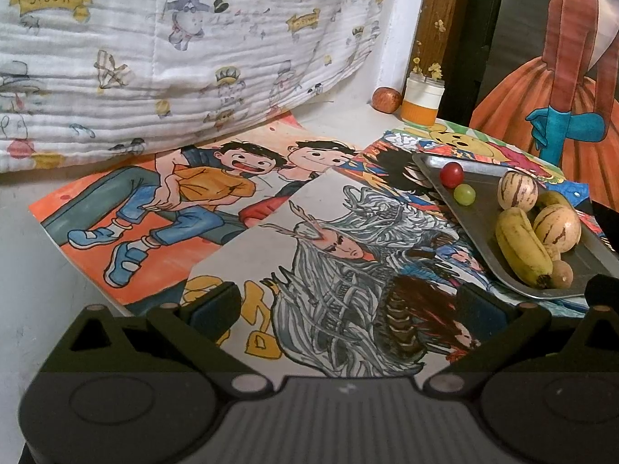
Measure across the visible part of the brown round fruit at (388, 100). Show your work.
Actual span ≈ 6.5 cm
Edges: (373, 95), (400, 104)
Apparent span = √((400 - 373)² + (104 - 95)²) = 28 px
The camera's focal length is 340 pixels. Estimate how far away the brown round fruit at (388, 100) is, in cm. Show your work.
Distance = focal length × actual span / apparent span = 340 × 6.5 / 28 = 78.9 cm
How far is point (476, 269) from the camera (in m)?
0.249
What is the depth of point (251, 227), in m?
0.244
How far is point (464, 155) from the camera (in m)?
0.530
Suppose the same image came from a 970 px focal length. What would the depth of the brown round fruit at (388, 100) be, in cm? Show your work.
Distance = focal length × actual span / apparent span = 970 × 6.5 / 28 = 225.2 cm
